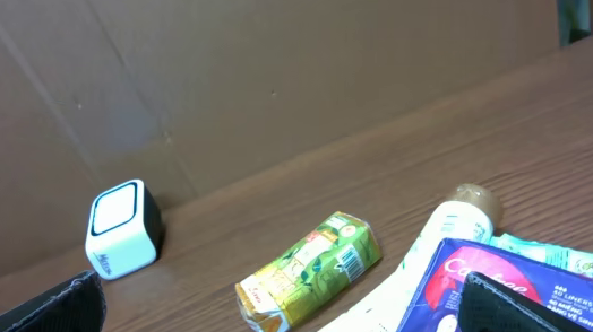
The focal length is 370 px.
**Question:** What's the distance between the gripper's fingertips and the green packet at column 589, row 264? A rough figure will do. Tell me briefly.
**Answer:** 25 centimeters.

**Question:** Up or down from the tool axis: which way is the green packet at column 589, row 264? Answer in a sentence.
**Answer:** It's down in the gripper's frame.

